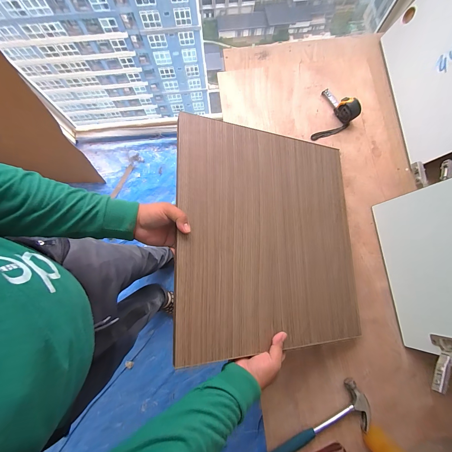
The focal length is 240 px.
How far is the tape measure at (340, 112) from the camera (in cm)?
66.6
